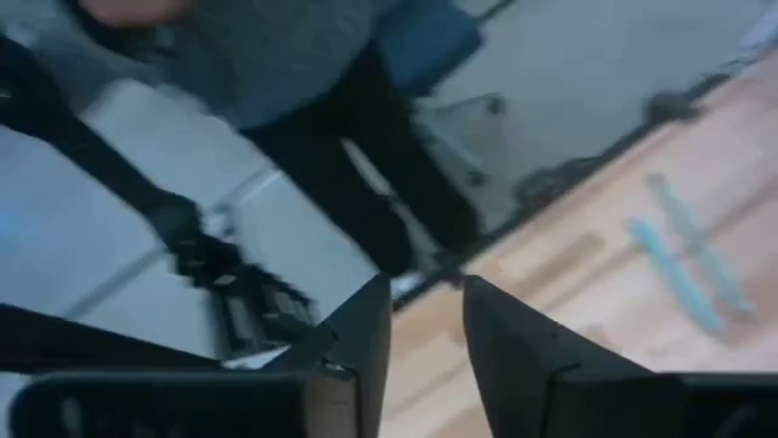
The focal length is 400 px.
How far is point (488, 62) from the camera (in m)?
1.921
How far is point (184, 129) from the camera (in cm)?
268.7
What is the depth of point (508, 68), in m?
1.850
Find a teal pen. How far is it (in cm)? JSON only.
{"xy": [682, 220], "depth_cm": 44.1}
